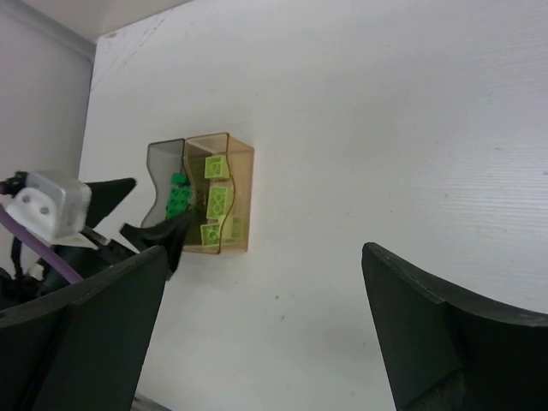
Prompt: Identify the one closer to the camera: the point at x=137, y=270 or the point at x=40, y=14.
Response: the point at x=137, y=270

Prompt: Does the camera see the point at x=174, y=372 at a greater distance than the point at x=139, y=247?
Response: yes

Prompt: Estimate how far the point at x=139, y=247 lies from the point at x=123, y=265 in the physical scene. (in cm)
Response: 20.0 cm

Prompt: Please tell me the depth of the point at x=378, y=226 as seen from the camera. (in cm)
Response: 39.0 cm

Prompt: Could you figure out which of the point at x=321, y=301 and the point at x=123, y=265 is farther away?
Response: the point at x=321, y=301

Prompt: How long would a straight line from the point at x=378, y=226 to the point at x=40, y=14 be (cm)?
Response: 86.1 cm

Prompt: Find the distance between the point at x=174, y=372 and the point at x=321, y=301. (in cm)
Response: 28.3 cm

